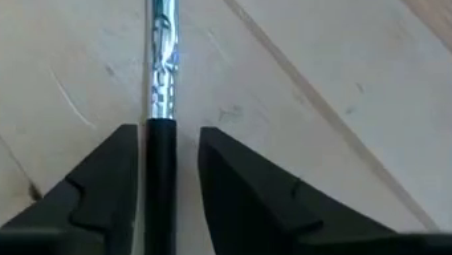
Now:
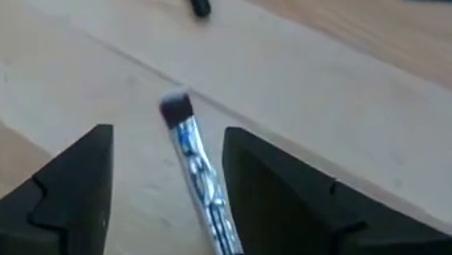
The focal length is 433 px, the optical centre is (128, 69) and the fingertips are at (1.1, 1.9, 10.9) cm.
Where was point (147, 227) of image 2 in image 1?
[92, 71]
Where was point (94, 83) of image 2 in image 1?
out of view
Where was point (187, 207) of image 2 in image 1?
[137, 63]
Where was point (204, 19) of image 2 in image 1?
out of view
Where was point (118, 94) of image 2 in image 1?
out of view
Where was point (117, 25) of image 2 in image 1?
out of view
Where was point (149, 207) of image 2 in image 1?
[100, 52]
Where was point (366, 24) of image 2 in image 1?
out of view
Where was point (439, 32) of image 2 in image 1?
out of view
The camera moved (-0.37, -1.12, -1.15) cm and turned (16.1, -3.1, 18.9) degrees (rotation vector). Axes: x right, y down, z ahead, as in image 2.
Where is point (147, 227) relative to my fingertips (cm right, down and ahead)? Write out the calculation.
Same point in image 1: (92, 71)
Lens distortion: small
Without the rotation = (92, 71) rotated by (-16.1, 3.1, -18.9) degrees = (137, 202)
Parallax in y = 202 - 227 = -25 px
Pixels from centre = 202 - 69 = 133 px
Depth = (focal length * move down - pixels from centre * move ahead) / parallax = (433 * (-1.12) - 133 * (-1.15)) / (-25) = (-484.96 - (-152.95)) / (-25) = -332.01 / (-25) = 13.3 cm
Right of the camera = (x - centre x) * depth / focal length = (147 - 128) * 13.3 / 433 = 0.6 cm
Down from the camera = (y - centre y) * depth / focal length = (227 - 69) * 13.3 / 433 = 4.9 cm
From the fingertips = (right, down, depth) - fingertips = (0.6, 4.9, 13.3) - (1.1, 1.9, 10.9) = (-0.5, 3.0, 2.4) cm
Between the fingers? no
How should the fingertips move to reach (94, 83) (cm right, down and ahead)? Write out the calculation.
Same point in image 1: out of view, so can't triangulate
Depth by eye ≈ 14.9 cm
Right of the camera = (x - centre x) * depth / focal length = (94 - 128) * 14.9 / 433 = -1.2 cm
Down from the camera = (y - centre y) * depth / focal length = (83 - 69) * 14.9 / 433 = 0.5 cm
From the fingertips = (right, down, depth) - fingertips = (-1.2, 0.5, 14.9) - (1.1, 1.9, 10.9) = (-2.3, -1.4, 4.0) cm
Between the fingers? no
